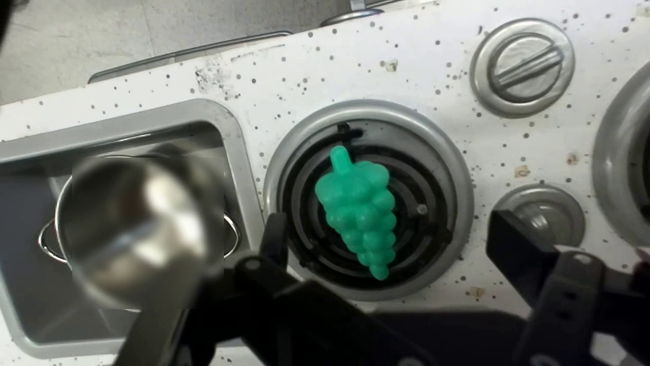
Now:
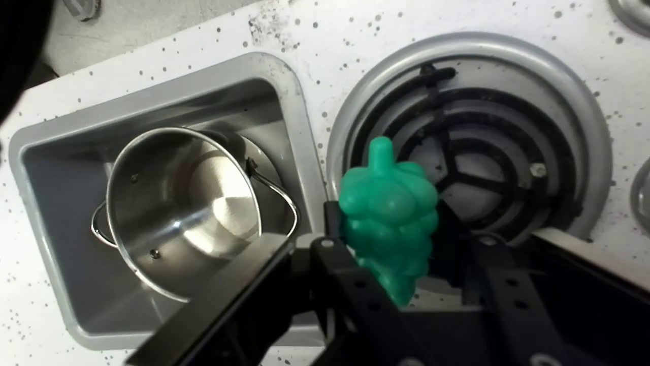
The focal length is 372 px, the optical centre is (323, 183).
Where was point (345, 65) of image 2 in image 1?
[279, 115]
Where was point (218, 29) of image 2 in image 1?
[168, 76]
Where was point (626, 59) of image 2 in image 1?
[483, 127]
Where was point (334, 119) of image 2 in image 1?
[270, 159]
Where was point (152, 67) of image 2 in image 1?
[104, 102]
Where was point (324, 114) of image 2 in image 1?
[261, 154]
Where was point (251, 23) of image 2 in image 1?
[197, 74]
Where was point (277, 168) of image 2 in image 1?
[220, 191]
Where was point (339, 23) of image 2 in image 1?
[274, 81]
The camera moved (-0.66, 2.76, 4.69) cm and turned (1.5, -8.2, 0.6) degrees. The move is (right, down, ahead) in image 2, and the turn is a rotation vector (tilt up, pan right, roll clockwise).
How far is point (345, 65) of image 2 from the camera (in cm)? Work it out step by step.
In image 1: (279, 115)
Lens distortion: small
Without the rotation = (279, 115) rotated by (-1.5, 8.2, -0.6) degrees = (332, 126)
Shift in y = 126 - 65 = 61 px
Pixels from centre = 126 - 183 = -57 px
Depth = (focal length · move down - pixels from centre · move ahead) / shift = (372 · 2.76 - (-57) · 4.69) / 61 = (1026.72 - (-267.33)) / 61 = 1294.05 / 61 = 21.2 cm
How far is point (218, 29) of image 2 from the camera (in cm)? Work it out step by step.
In image 1: (168, 76)
Lens distortion: small
Without the rotation = (168, 76) rotated by (-1.5, 8.2, -0.6) degrees = (227, 92)
Shift in y = 92 - 29 = 63 px
Pixels from centre = 92 - 183 = -91 px
Depth = (focal length · move down - pixels from centre · move ahead) / shift = (372 · 2.76 - (-91) · 4.69) / 63 = (1026.72 - (-426.79)) / 63 = 1453.51 / 63 = 23.1 cm
